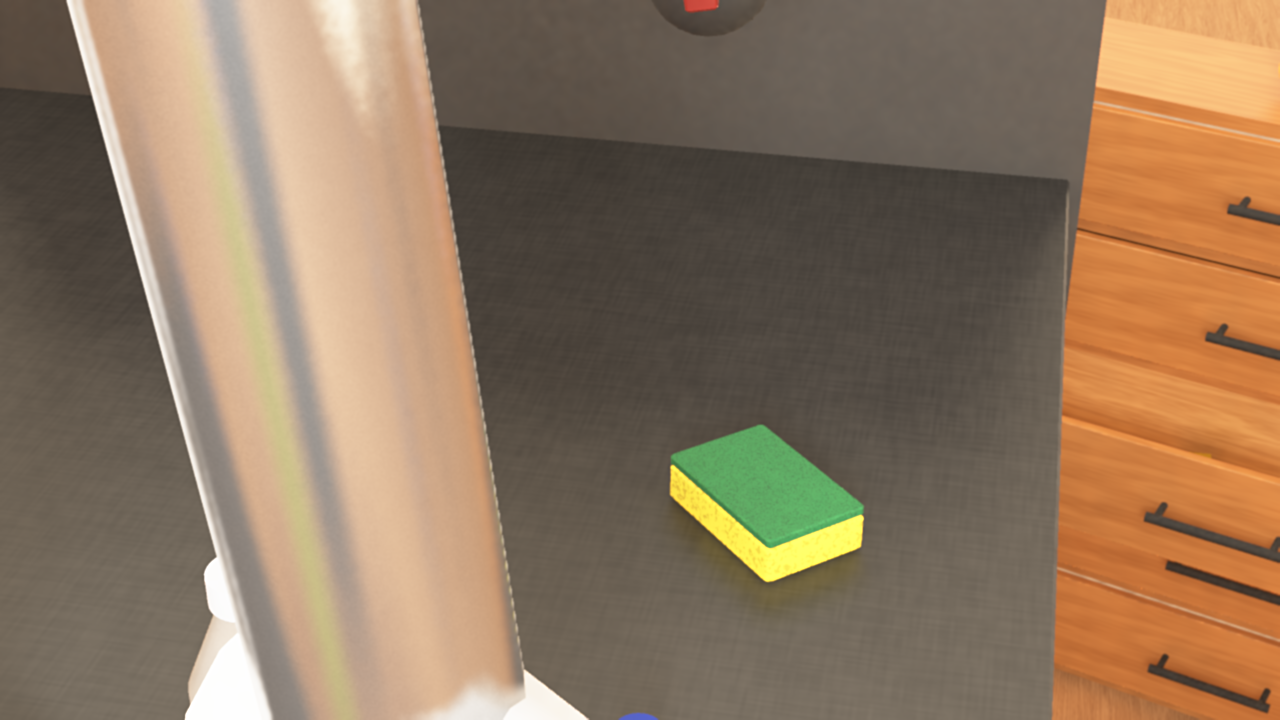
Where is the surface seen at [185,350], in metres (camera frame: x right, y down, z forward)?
(-0.111, -0.002, 0.468)

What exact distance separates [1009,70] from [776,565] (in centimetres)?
55.8

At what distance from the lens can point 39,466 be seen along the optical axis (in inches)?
43.97

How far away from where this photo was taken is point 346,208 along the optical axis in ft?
1.45

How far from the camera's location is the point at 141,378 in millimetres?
1203

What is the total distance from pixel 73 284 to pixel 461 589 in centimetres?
86.7

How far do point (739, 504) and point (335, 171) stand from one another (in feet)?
2.05

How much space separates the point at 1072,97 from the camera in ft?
4.68

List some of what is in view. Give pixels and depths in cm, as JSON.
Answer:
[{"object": "sponge", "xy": [766, 502], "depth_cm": 103.7}]

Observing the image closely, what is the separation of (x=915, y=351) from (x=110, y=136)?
84.3 cm

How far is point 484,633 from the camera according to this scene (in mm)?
532

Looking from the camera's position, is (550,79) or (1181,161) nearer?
(550,79)

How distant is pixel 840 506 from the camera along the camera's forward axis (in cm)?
103.4

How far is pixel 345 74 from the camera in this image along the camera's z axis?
1.400ft

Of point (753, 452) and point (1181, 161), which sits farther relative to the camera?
point (1181, 161)

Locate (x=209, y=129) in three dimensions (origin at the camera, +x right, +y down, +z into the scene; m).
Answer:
(-0.095, -0.051, 0.424)

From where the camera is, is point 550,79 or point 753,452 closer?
point 753,452

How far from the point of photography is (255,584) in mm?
509
